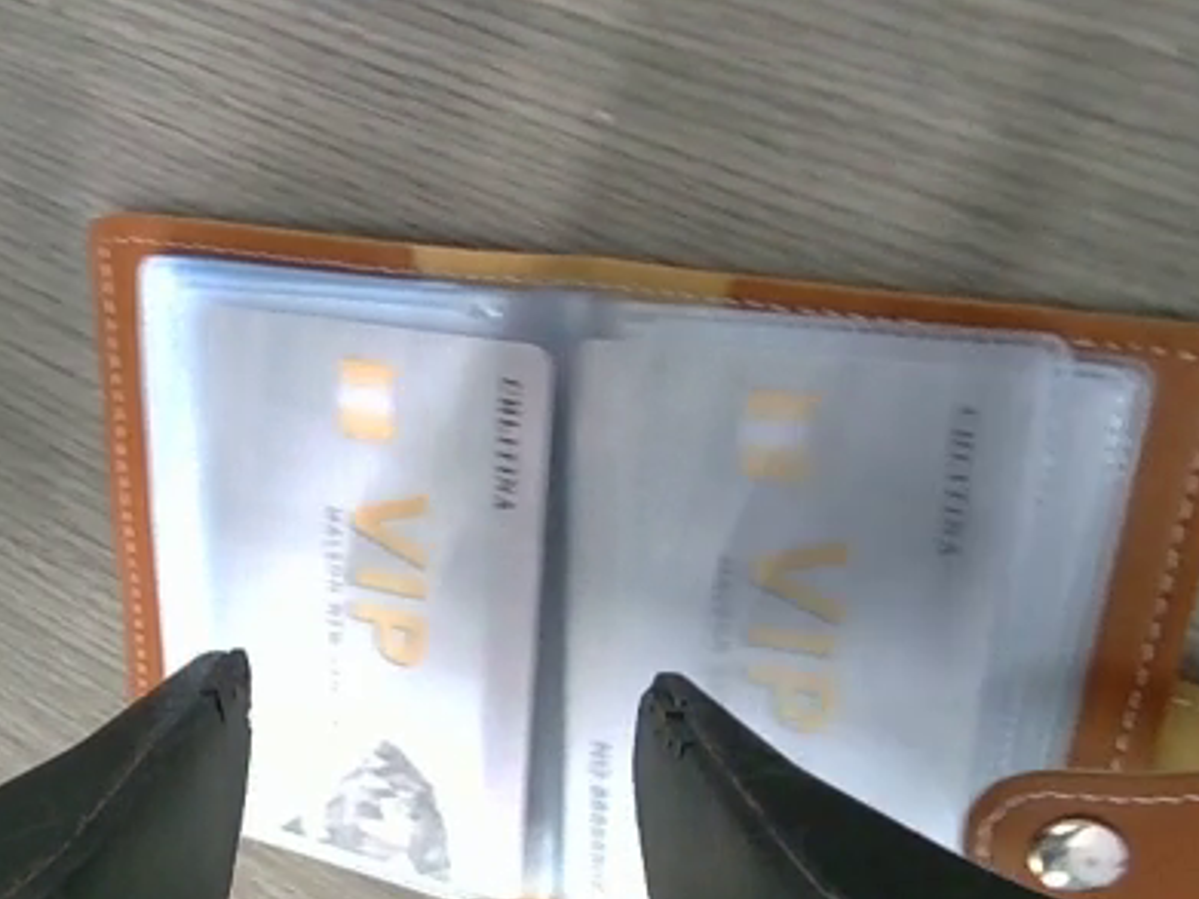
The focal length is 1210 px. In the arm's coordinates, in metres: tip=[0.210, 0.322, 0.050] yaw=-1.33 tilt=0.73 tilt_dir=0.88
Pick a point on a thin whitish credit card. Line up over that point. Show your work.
Thin whitish credit card: pixel (348, 470)
Where the gripper would land: (524, 626)
Offset right in the picture ≈ -0.027 m
Offset up in the picture ≈ 0.020 m
Picture right, in the arm's axes = (cos(yaw), sin(yaw)) = (cos(-1.33), sin(-1.33)) = (0.238, -0.971)
Picture up, in the arm's axes = (-sin(yaw), cos(yaw)) = (0.971, 0.238)
Move = offset right × picture right + offset up × picture up = -0.027 × (0.238, -0.971) + 0.020 × (0.971, 0.238) = (0.013, 0.031) m
New position = tip + move = (0.210, 0.322) + (0.013, 0.031) = (0.223, 0.353) m
Length of the move = √(0.013² + 0.031²) = 0.034 m
Lined up already (within 0.02 m)? 0.034 ≥ 0.02, so no
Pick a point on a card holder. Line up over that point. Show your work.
Card holder: pixel (1160, 817)
Where the gripper would land: (524, 626)
Offset right in the picture ≈ 0.081 m
Offset up in the picture ≈ -0.009 m
Picture right, in the arm's axes = (cos(yaw), sin(yaw)) = (cos(-1.33), sin(-1.33)) = (0.238, -0.971)
Picture up, in the arm's axes = (-sin(yaw), cos(yaw)) = (0.971, 0.238)
Move = offset right × picture right + offset up × picture up = 0.081 × (0.238, -0.971) + (-0.009) × (0.971, 0.238) = (0.011, -0.081) m
New position = tip + move = (0.210, 0.322) + (0.011, -0.081) = (0.221, 0.241) m
Length of the move = √(0.011² + (-0.081)²) = 0.082 m
Lined up already (within 0.02 m)? 0.082 ≥ 0.02, so no
